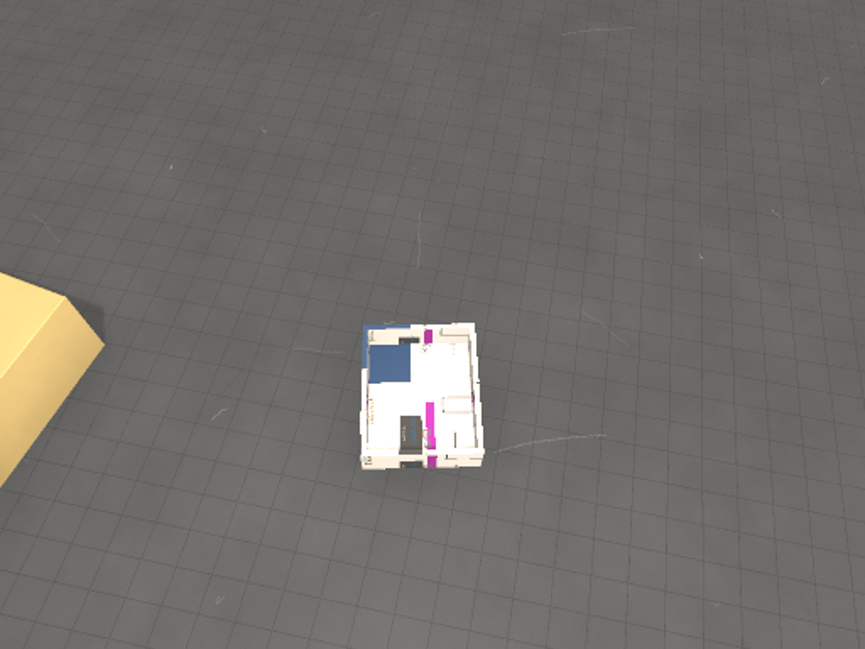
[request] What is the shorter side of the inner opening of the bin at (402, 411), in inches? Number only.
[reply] 2.2
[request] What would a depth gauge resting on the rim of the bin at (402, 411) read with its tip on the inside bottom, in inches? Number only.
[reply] 0.7
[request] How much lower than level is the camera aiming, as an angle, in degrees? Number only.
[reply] 59
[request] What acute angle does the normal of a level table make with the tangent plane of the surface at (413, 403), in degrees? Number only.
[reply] 90
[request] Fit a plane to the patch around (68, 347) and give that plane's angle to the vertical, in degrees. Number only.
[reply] 0
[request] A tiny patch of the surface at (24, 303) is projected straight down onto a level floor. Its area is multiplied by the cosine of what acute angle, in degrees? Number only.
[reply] 0
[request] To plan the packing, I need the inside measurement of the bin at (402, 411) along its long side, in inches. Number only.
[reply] 2.7
